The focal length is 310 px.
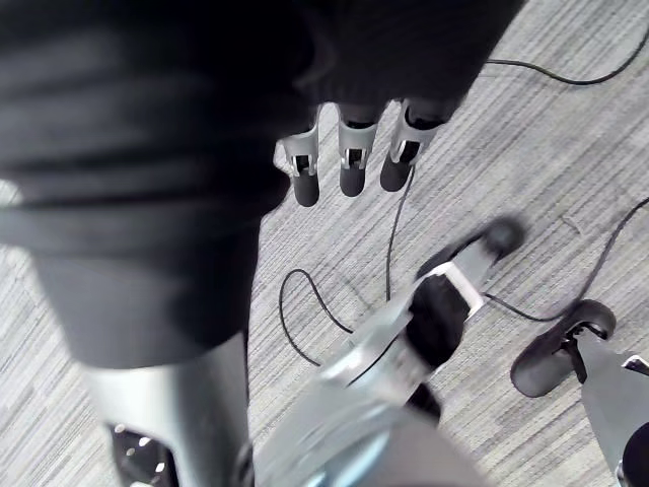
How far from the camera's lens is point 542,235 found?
0.474 meters

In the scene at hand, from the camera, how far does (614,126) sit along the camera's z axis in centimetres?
45.1

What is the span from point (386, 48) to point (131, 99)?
5.1 cm

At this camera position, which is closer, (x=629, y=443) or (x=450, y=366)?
(x=629, y=443)

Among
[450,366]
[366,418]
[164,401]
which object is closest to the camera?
[164,401]

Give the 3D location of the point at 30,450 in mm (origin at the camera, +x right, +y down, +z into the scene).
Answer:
(-743, 514, 782)

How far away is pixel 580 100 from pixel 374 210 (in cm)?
34.9

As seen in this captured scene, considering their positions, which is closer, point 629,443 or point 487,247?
point 629,443

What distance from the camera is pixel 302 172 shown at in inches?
6.23

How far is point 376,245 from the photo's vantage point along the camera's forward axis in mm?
542

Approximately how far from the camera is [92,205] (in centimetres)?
4.9

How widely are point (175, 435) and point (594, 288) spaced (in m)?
0.600

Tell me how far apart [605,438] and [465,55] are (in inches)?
16.75

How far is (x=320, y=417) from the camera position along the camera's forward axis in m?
0.225

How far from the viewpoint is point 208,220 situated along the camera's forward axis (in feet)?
0.180

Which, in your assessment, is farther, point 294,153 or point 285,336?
point 285,336

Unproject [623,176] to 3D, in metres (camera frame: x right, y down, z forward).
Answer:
(0.456, -0.116, 0.446)

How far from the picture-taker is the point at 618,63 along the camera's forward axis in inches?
17.76

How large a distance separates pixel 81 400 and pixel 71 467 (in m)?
0.171

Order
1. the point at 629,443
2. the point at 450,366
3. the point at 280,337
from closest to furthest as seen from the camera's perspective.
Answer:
1. the point at 629,443
2. the point at 450,366
3. the point at 280,337

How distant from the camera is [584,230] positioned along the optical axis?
1.508ft

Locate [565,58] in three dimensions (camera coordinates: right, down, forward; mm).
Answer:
(391, -307, 472)

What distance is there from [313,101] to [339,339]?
20.70 inches
